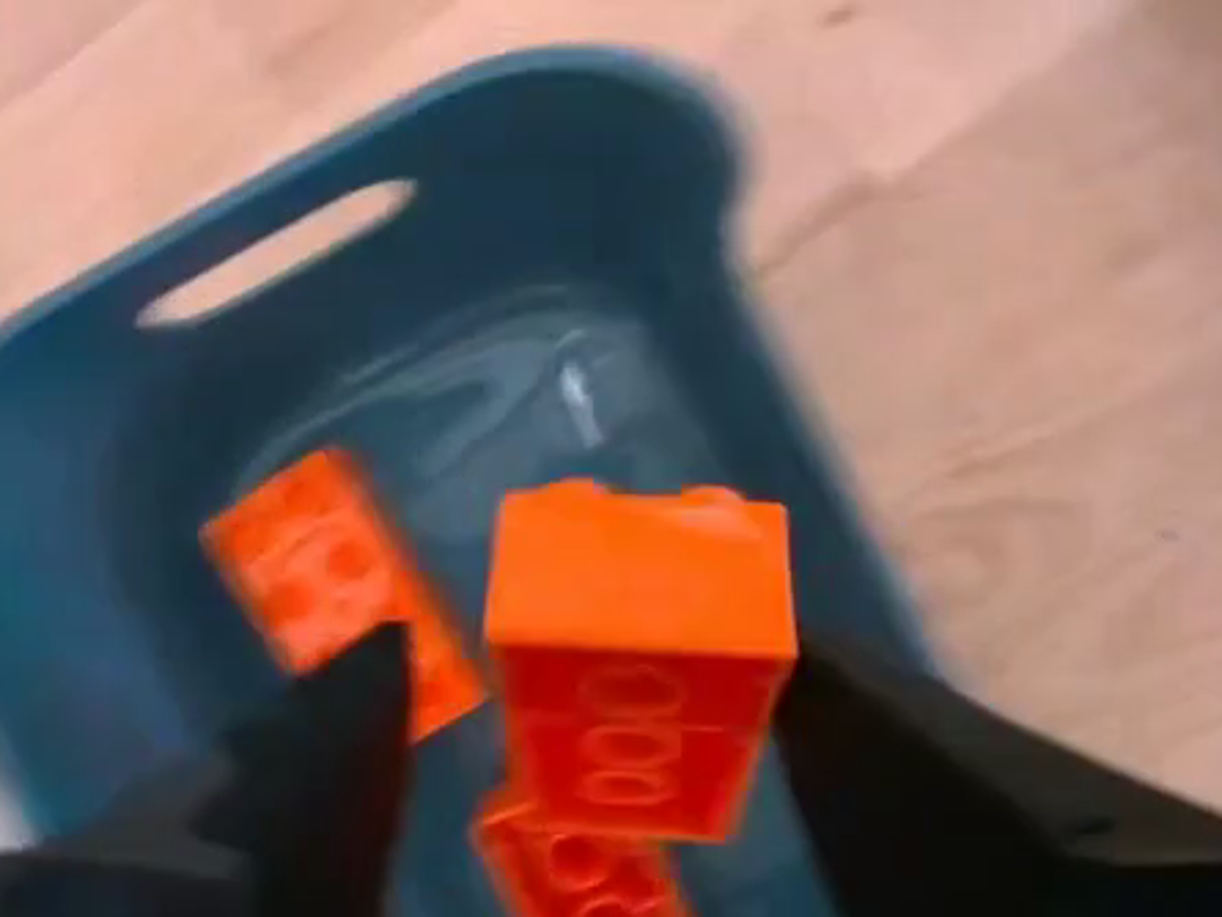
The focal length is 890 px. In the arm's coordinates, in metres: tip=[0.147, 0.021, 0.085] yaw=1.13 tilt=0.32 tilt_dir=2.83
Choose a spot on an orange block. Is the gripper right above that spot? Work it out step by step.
Orange block: at (641, 654)
Where the gripper would land: (595, 658)
Error right in the picture ≈ 0.004 m
Error up in the picture ≈ 0.003 m
Picture right, in the arm's axes = (cos(yaw), sin(yaw)) = (cos(1.13), sin(1.13)) = (0.427, 0.904)
Picture up, in the arm's axes = (-sin(yaw), cos(yaw)) = (-0.904, 0.427)
Move = error right · picture right + error up · picture up = 0.004 · (0.427, 0.904) + 0.003 · (-0.904, 0.427) = (-0.001, 0.005) m
Goal = tip + move = (0.147, 0.021) + (-0.001, 0.005) = (0.146, 0.026) m
Distance to move = √((-0.001)² + 0.005²) = 0.005 m
Lined up (within 0.02 m)? 0.005 < 0.02, so yes
